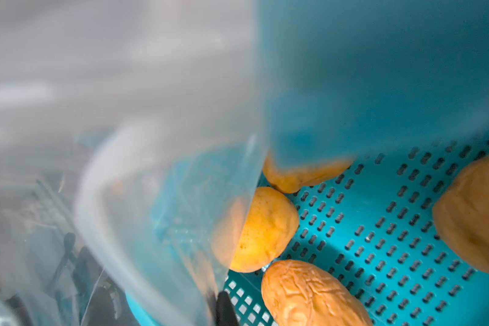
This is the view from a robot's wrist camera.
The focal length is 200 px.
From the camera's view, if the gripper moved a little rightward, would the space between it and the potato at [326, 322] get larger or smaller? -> smaller
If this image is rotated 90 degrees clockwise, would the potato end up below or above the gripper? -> below
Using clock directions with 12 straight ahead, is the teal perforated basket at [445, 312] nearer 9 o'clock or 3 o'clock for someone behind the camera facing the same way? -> 3 o'clock
